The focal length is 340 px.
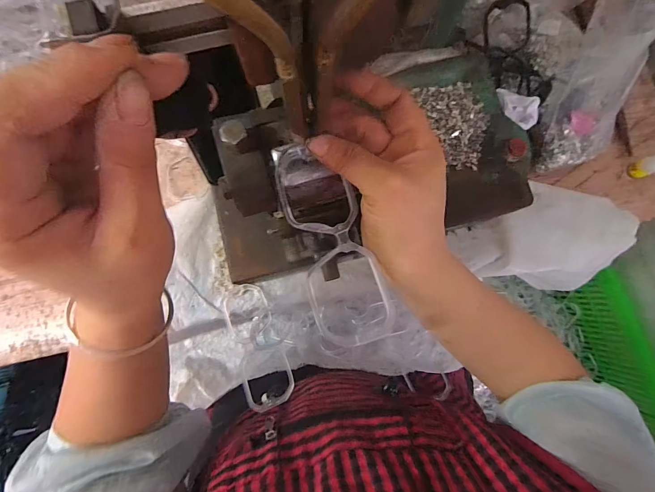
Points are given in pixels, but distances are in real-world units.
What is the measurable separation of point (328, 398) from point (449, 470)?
0.131 meters

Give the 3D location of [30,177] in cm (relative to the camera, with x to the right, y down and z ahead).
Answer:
(-10.2, -2.4, 11.6)

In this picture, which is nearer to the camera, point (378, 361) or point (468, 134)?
point (468, 134)

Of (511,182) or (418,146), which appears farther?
(511,182)

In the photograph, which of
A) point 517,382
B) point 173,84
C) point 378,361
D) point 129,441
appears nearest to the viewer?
point 173,84

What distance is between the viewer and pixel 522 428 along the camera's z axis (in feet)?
0.921

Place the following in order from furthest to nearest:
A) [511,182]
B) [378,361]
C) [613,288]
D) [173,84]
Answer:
1. [613,288]
2. [378,361]
3. [511,182]
4. [173,84]

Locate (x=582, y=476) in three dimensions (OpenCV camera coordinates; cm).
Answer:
(16.9, 15.3, 22.4)

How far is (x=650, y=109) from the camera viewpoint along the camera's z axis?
0.621 metres

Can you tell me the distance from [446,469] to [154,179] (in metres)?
0.274

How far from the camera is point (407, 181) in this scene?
0.674 ft

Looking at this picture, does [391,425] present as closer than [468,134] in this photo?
Yes

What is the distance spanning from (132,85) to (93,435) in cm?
27.5

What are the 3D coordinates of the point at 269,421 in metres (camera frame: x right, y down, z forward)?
(-0.055, 0.165, 0.318)

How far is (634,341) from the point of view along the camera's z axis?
1.182 metres

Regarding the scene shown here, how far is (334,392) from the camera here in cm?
35.7

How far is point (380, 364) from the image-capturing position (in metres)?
0.521

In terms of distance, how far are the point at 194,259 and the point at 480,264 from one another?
1.273ft

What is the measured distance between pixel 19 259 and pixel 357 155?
0.572 feet

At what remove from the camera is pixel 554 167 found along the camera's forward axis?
50.3 centimetres

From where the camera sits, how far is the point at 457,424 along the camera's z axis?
30.0 centimetres

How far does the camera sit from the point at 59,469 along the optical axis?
0.246m

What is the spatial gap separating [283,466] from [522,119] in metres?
0.510
